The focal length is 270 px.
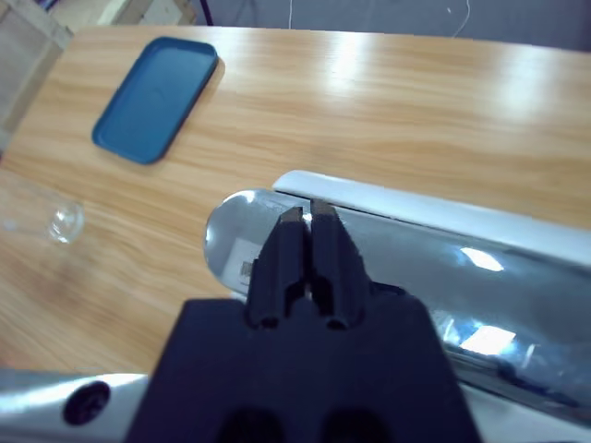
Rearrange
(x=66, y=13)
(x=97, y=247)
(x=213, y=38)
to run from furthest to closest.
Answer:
(x=66, y=13), (x=213, y=38), (x=97, y=247)

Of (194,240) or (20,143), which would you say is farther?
(20,143)

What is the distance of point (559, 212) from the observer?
28.2 centimetres

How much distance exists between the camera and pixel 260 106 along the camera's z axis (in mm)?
411

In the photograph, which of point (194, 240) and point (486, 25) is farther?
point (486, 25)

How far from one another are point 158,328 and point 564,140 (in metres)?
0.536

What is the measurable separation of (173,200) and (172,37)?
1.045ft

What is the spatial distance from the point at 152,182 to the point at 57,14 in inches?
47.59

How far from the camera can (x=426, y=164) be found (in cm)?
32.9

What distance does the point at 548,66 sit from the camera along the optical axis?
319mm

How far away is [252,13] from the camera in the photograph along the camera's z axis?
1562 millimetres

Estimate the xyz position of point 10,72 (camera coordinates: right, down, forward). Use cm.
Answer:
(-77.1, -42.7, 67.5)

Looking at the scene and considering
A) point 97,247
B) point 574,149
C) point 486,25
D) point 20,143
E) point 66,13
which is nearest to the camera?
point 574,149

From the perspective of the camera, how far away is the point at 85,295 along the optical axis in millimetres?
402

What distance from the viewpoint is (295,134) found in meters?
0.385

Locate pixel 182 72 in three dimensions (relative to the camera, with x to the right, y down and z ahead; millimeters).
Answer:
(-207, -277, 466)

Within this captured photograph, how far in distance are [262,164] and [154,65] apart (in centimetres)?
31.5

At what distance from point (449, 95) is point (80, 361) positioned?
0.606 metres

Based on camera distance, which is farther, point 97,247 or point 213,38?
point 213,38

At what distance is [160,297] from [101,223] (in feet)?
0.565

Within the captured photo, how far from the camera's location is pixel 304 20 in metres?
1.451

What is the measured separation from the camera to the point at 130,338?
1.202 feet

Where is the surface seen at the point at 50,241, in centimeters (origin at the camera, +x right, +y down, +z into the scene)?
(-42.1, 1.2, 44.9)
